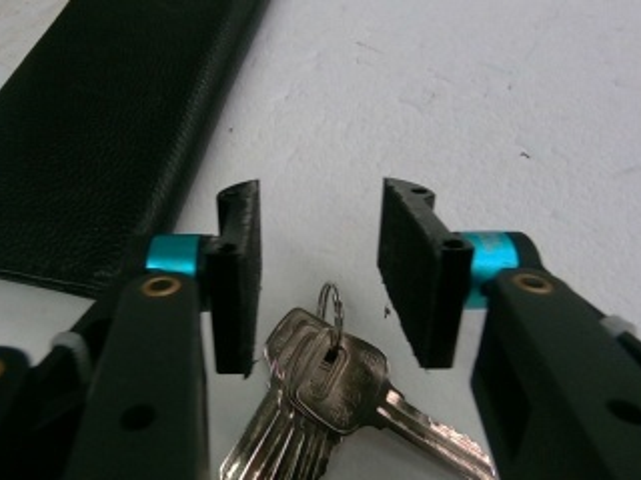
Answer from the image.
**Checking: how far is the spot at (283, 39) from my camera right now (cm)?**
Around 19.7 cm.

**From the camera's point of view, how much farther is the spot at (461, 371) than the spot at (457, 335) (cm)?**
By about 3.2 cm.

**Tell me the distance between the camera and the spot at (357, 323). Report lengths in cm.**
The spot at (357, 323) sits about 12.8 cm away.

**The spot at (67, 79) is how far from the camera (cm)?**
Depth: 16.4 cm.

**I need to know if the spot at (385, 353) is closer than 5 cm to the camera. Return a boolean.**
false

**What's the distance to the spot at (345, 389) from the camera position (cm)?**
Estimated at 11.6 cm.

